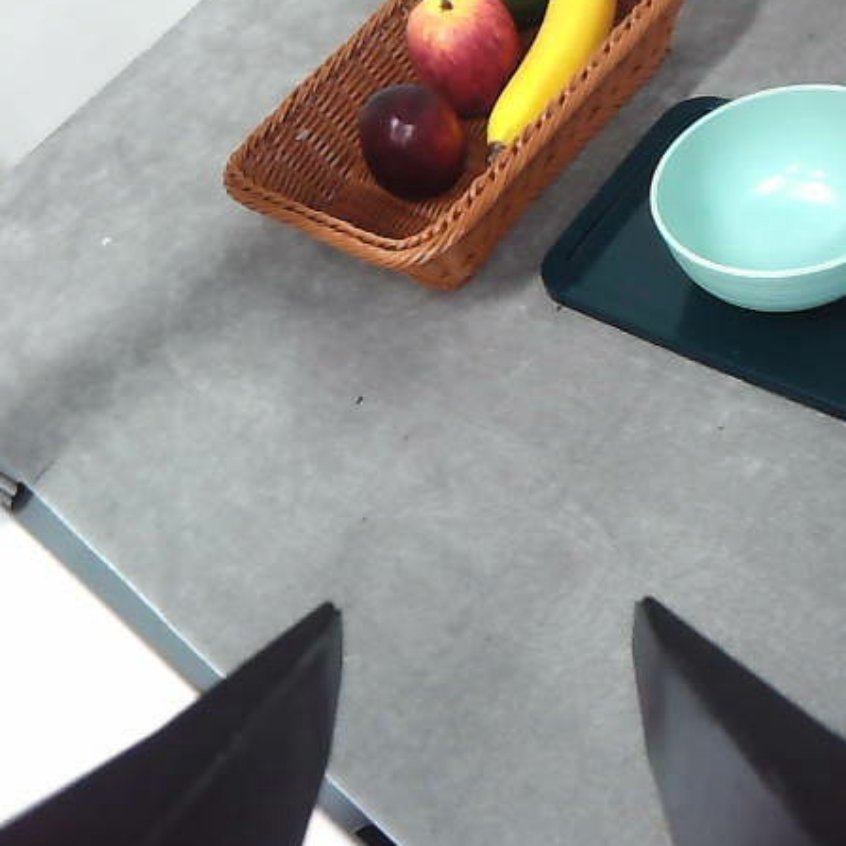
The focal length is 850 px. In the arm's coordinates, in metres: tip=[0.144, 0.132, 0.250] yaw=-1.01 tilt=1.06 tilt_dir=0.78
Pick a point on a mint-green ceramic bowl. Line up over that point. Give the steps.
Mint-green ceramic bowl: at (790, 195)
Spot straight below the gripper: below the picture
Gap right in the picture ≈ 0.088 m
Gap up in the picture ≈ 0.311 m
Picture right, in the arm's axes = (cos(yaw), sin(yaw)) = (cos(-1.01), sin(-1.01)) = (0.532, -0.847)
Picture up, in the arm's axes = (-sin(yaw), cos(yaw)) = (0.847, 0.532)
Move = gap right × picture right + gap up × picture up = 0.088 × (0.532, -0.847) + 0.311 × (0.847, 0.532) = (0.310, 0.091) m
Target = tip + move = (0.144, 0.132) + (0.310, 0.091) = (0.454, 0.223) m
Length of the move = √(0.310² + 0.091²) = 0.323 m
Lined up already (within 0.02 m)? 0.323 ≥ 0.02, so no
